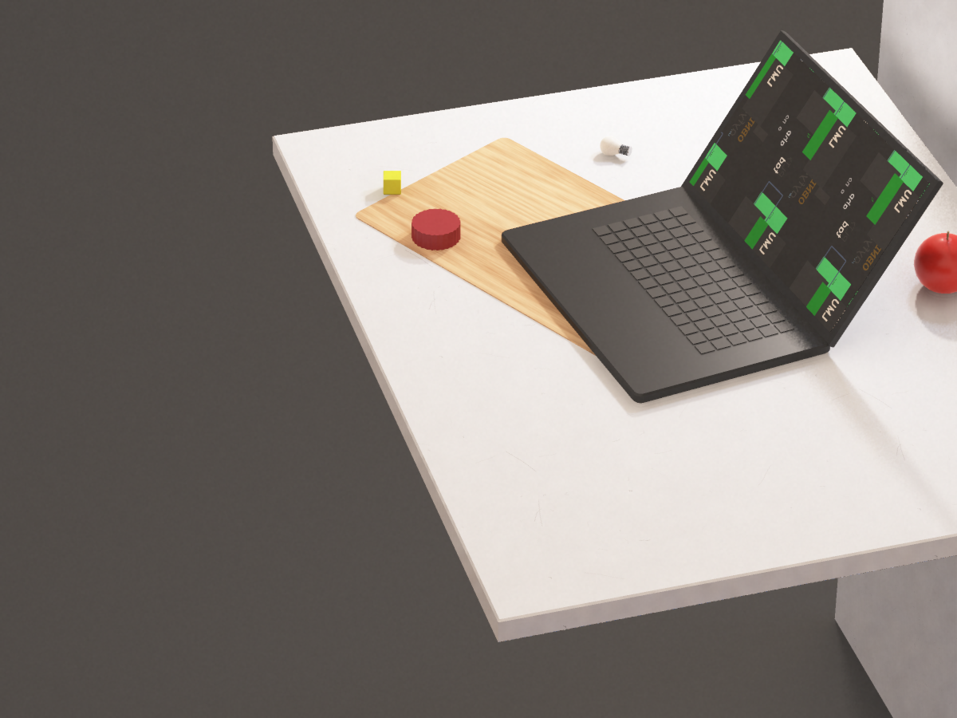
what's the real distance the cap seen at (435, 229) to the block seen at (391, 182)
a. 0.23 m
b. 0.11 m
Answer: b. 0.11 m
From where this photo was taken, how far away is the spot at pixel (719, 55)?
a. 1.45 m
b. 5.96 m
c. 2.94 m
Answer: b. 5.96 m
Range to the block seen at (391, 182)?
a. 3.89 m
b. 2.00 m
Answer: a. 3.89 m
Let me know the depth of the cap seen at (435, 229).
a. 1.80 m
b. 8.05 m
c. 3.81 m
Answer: c. 3.81 m
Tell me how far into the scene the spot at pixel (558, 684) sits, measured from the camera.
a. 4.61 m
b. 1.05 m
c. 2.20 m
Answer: a. 4.61 m
